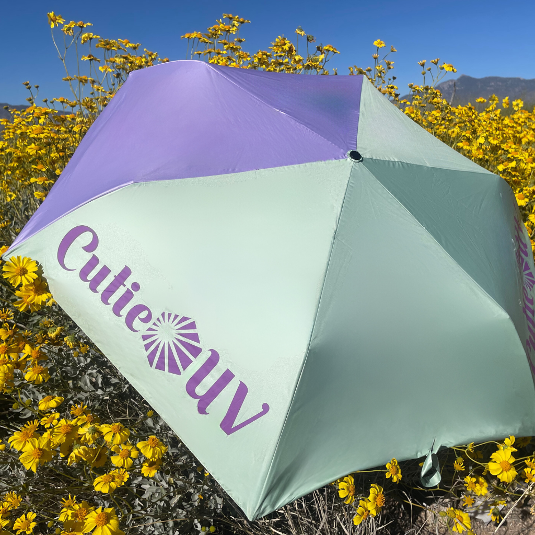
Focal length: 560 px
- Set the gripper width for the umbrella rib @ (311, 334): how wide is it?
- about 0.5 cm
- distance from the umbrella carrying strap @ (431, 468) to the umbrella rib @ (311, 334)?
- about 30.5 cm
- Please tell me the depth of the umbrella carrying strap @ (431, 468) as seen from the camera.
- about 84.9 cm
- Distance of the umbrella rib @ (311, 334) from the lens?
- about 75.2 cm
